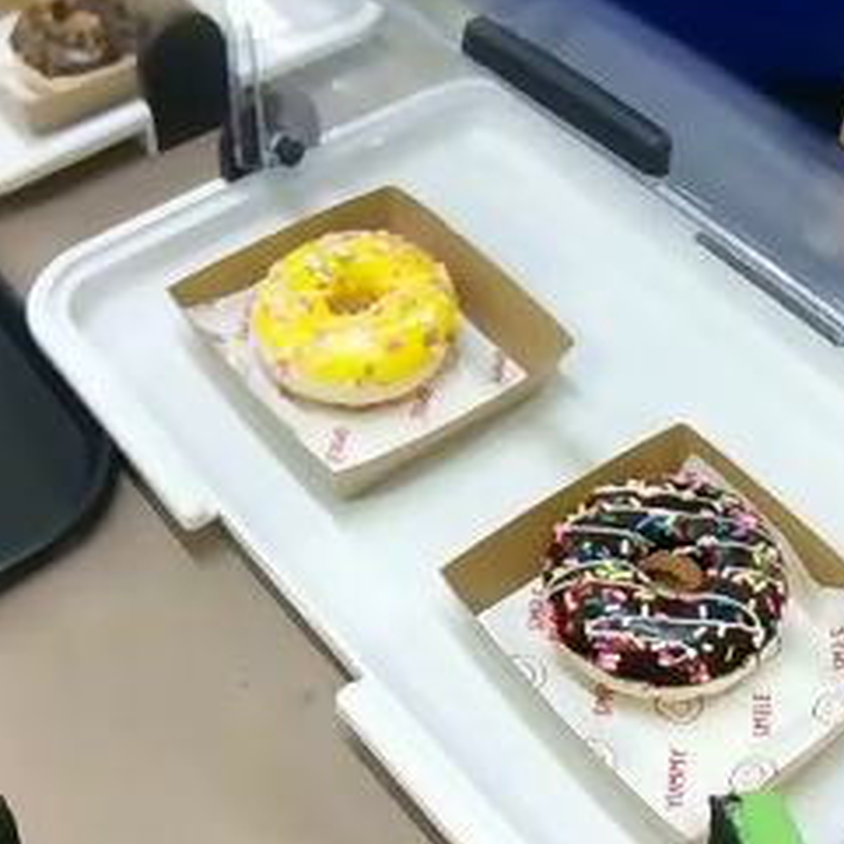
Q1. Let's figure out how wide the yellow donut located at (355, 313) is.
(a) 0.41 m (b) 0.19 m (c) 0.09 m
A1. c

Q2. gripper aperture needed for the sprinkled chocolate donut located at (667, 576)?
(a) 0.09 m (b) 0.15 m
A2. a

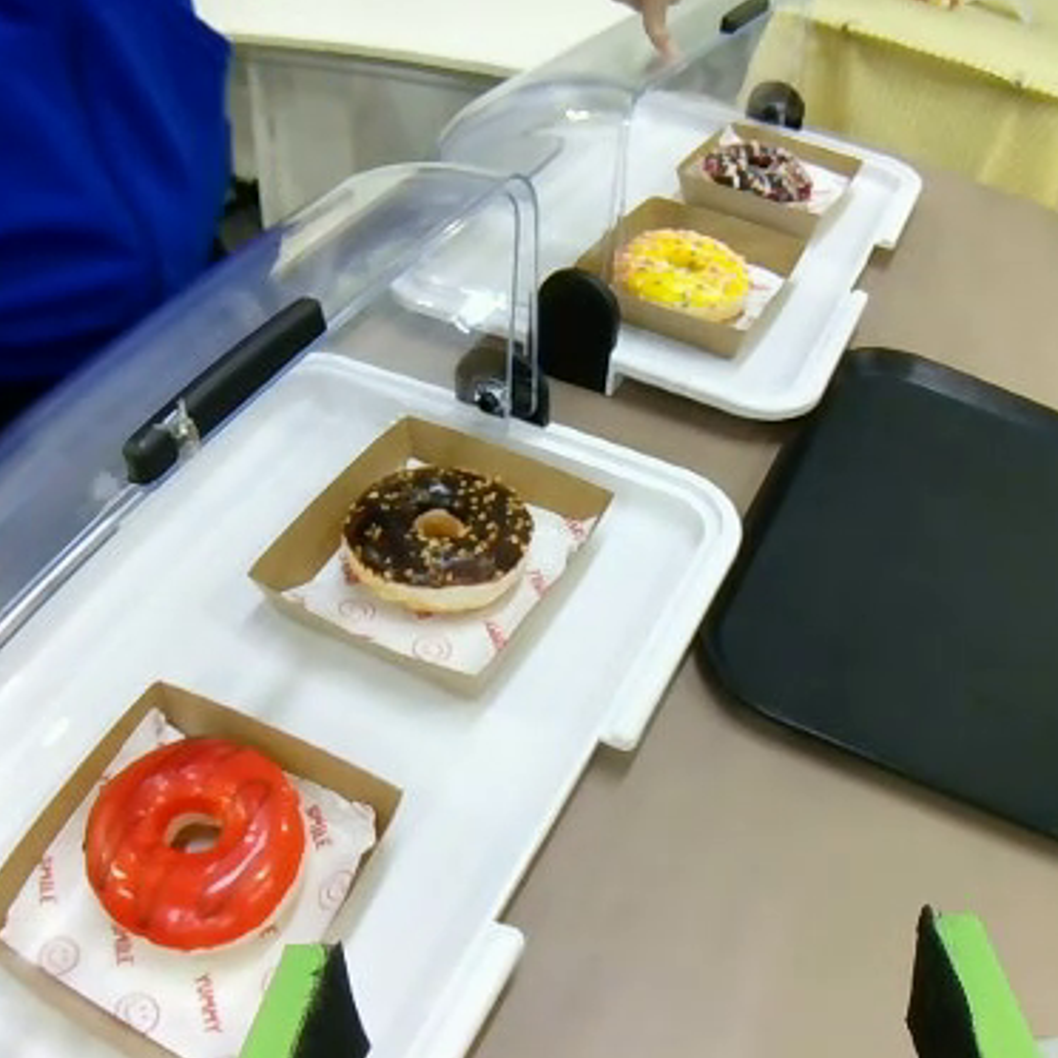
Q3. Let's figure out how wide the chocolate sprinkle donut located at (430, 527) is.
(a) 0.14 m (b) 0.06 m (c) 0.09 m
A3. c

